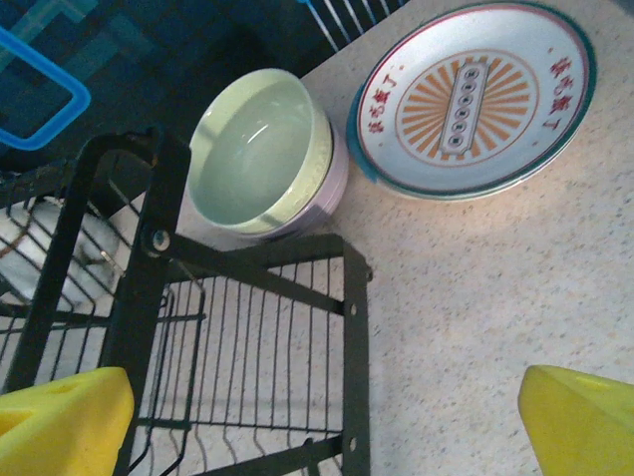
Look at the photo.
**Question:** need distance the spot at pixel (546,284) to the spot at pixel (313,242)
Measure in cm.
**Answer:** 18.4 centimetres

**Question:** What's the depth to the spot at pixel (289,416)? Measure in cm.
**Answer:** 35.7 centimetres

**Question:** Tell me the distance from the viewpoint to the spot at pixel (546,284). Measure in cm.
**Answer:** 29.3 centimetres

**Question:** depth of the spot at pixel (545,191)
Measure in cm.
**Answer:** 31.7 centimetres

